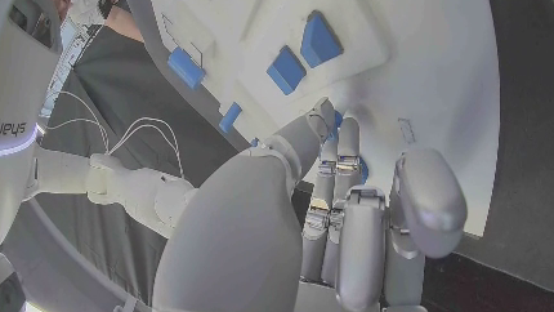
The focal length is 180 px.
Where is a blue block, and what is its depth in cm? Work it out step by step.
Pixel: (320, 44)
Edges: (307, 26), (328, 60)
Apparent span = sqrt((328 - 307)^2 + (60 - 26)^2) = 40 px
Physical span: about 1.8 cm
Distance from the camera = focal length * physical span / apparent span = 180 * 1.8 / 40 = 8.1 cm
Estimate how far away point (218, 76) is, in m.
0.233
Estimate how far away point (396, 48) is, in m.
0.068
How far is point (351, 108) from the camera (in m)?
0.122
